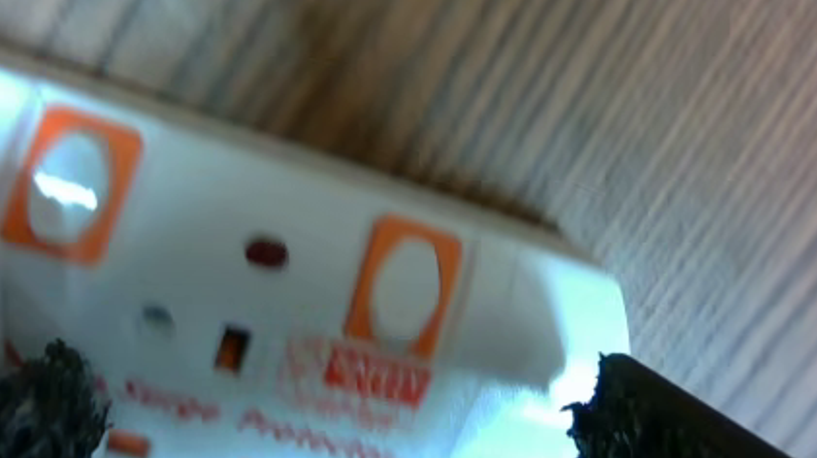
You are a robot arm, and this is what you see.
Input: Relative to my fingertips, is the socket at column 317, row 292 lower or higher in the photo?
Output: higher
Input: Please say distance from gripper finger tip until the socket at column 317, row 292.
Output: 0.015 meters
